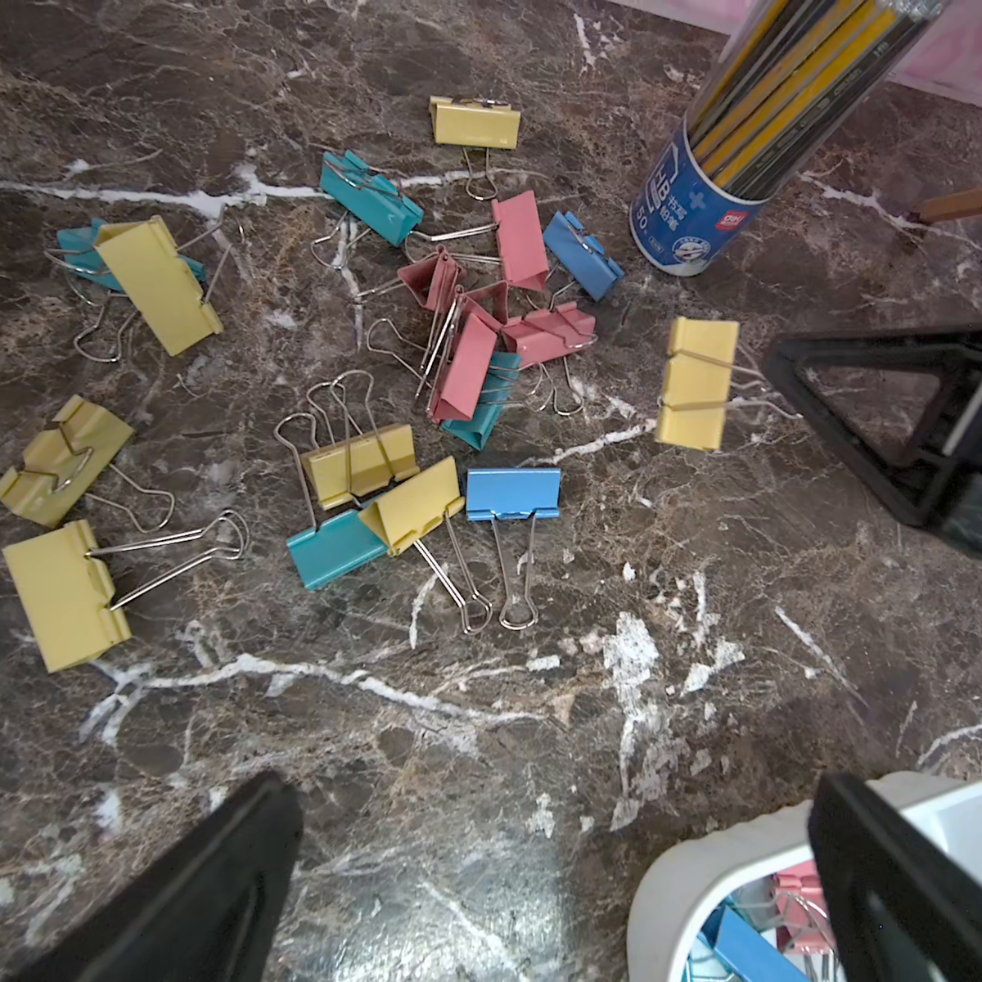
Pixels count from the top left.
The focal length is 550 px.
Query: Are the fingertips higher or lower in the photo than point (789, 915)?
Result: higher
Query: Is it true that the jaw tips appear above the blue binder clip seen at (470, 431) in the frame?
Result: no
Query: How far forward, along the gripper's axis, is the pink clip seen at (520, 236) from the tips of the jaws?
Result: 28.7 cm
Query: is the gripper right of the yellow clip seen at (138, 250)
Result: yes
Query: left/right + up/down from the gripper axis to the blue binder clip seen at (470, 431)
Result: left by 4.5 cm / down by 2.0 cm
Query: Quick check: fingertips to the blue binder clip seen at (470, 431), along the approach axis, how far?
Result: 21.6 cm
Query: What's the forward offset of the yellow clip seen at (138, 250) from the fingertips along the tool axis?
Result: 18.4 cm
